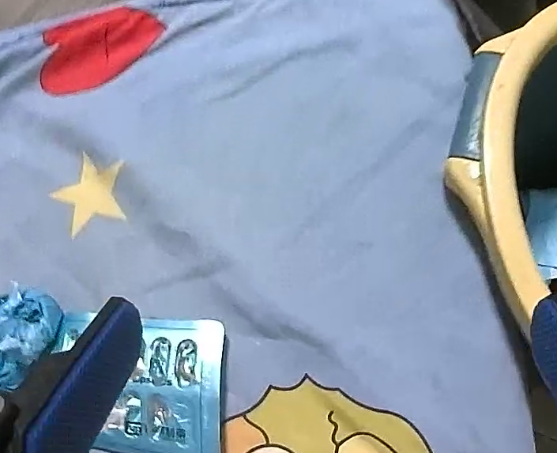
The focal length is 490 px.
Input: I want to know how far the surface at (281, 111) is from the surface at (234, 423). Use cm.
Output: My estimate is 16.0 centimeters.
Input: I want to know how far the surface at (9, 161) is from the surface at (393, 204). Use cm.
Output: My estimate is 23.8 centimeters.
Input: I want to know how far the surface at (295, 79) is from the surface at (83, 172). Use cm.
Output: My estimate is 13.4 centimeters.
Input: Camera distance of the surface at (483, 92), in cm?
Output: It's 21.2 centimeters away.
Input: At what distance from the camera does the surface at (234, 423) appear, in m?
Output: Depth: 0.211 meters.
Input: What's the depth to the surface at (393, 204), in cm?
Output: Looks like 22.7 centimeters.
